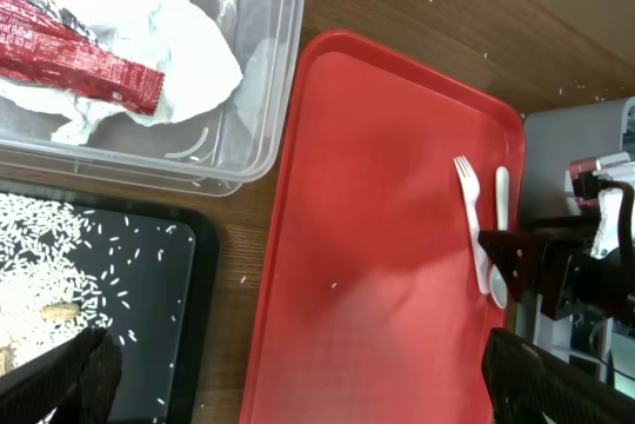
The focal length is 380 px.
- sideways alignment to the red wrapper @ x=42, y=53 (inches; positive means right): -5.7
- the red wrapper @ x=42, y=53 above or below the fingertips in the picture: above
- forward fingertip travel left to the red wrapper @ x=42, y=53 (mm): 157
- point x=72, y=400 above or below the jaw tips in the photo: below
